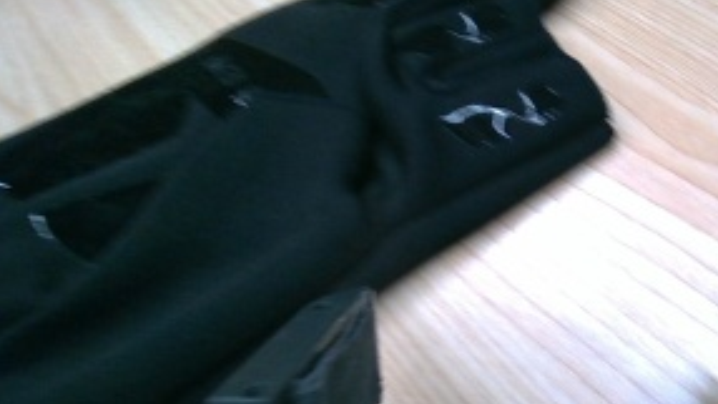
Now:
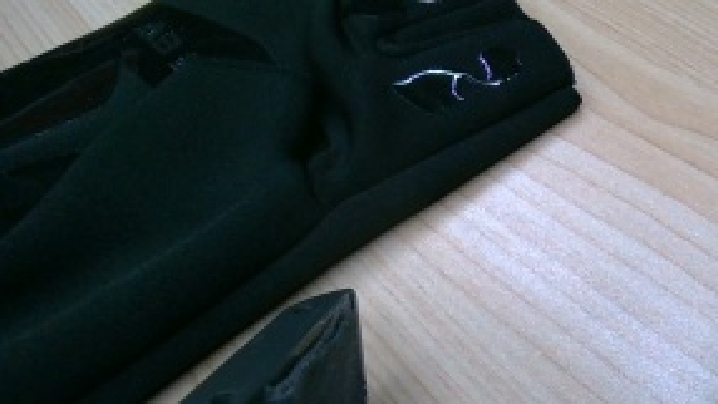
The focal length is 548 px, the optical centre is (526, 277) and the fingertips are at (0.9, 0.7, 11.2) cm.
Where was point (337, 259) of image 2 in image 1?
[387, 282]
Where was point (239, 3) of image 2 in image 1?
[300, 40]
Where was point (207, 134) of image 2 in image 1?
[271, 164]
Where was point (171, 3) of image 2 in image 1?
[238, 39]
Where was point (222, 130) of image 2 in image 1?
[285, 161]
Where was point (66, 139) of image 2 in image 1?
[144, 167]
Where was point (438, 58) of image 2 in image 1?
[480, 94]
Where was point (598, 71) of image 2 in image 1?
[632, 106]
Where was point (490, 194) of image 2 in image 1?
[530, 224]
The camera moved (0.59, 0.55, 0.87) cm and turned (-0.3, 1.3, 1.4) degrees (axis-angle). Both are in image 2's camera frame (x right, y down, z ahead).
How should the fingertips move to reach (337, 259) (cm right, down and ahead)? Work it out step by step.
In image 1: (387, 282)
Lens distortion: small
Without the rotation = (387, 282) rotated by (0.3, -1.3, -1.4) degrees = (374, 283)
Parallax in x = 374 - 337 = 37 px
Pixels from centre = 374 - 526 = -152 px
Depth = (focal length * move right - pixels from centre * move ahead) / parallax = (548 * 0.59 - (-152) * 0.87) / 37 = (323.32 - (-132.24)) / 37 = 455.56 / 37 = 12.3 cm
Right of the camera = (x - centre x) * depth / focal length = (337 - 526) * 12.3 / 548 = -4.2 cm
Down from the camera = (y - centre y) * depth / focal length = (259 - 277) * 12.3 / 548 = -0.4 cm
From the fingertips = (right, down, depth) - fingertips = (-4.2, -0.4, 12.3) - (0.9, 0.7, 11.2) = (-5.1, -1.1, 1.1) cm
Between the fingers? no
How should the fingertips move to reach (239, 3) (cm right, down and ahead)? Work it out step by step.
In image 1: (300, 40)
Lens distortion: small
Without the rotation = (300, 40) rotated by (0.3, -1.3, -1.4) degrees = (279, 40)
Parallax in x = 279 - 239 = 40 px
Pixels from centre = 279 - 526 = -247 px
Depth = (focal length * move right - pixels from centre * move ahead) / parallax = (548 * 0.59 - (-247) * 0.87) / 40 = (323.32 - (-214.89)) / 40 = 538.21 / 40 = 13.5 cm
Right of the camera = (x - centre x) * depth / focal length = (239 - 526) * 13.5 / 548 = -7.1 cm
Down from the camera = (y - centre y) * depth / focal length = (3 - 277) * 13.5 / 548 = -6.8 cm
From the fingertips = (right, down, depth) - fingertips = (-7.1, -6.8, 13.5) - (0.9, 0.7, 11.2) = (-8.0, -7.5, 2.3) cm
Between the fingers? no
